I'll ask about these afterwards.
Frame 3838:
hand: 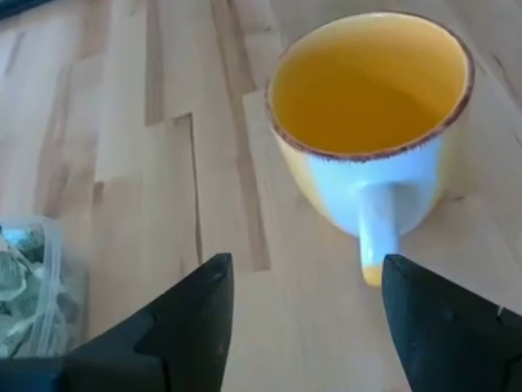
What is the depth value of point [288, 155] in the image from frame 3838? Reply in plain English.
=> By my estimate, point [288, 155] in the image from frame 3838 is 18.9 centimeters from the camera.
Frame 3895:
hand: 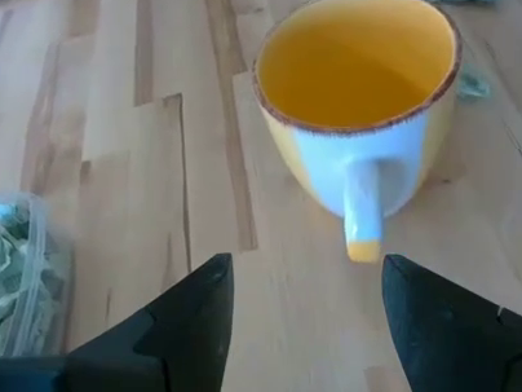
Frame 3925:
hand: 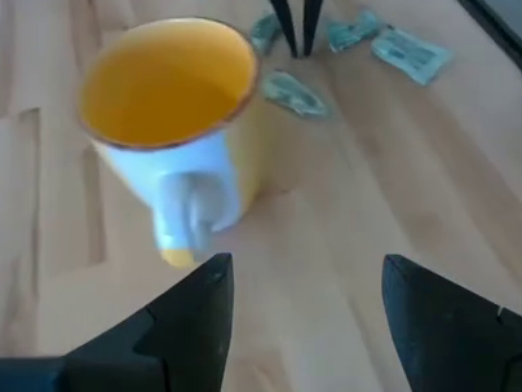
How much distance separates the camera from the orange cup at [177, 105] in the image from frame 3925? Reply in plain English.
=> The z-distance from the camera to the orange cup at [177, 105] in the image from frame 3925 is 23.8 centimeters.
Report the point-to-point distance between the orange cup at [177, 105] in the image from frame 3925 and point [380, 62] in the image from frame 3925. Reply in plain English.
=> Taking depth into account, the orange cup at [177, 105] in the image from frame 3925 and point [380, 62] in the image from frame 3925 are 17.4 centimeters apart.
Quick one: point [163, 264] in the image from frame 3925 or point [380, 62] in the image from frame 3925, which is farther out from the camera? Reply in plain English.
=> Of point [380, 62] in the image from frame 3925 and point [163, 264] in the image from frame 3925, the one sitting further away is point [380, 62] in the image from frame 3925.
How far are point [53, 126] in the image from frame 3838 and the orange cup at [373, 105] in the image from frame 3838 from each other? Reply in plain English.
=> In the real scene, point [53, 126] in the image from frame 3838 and the orange cup at [373, 105] in the image from frame 3838 are separated by 30.8 centimeters, point to point.
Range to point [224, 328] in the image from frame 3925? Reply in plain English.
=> Point [224, 328] in the image from frame 3925 has a depth from the camera of 9.1 centimeters.
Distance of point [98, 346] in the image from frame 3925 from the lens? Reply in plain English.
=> The distance from the camera to point [98, 346] in the image from frame 3925 is 6.2 centimeters.
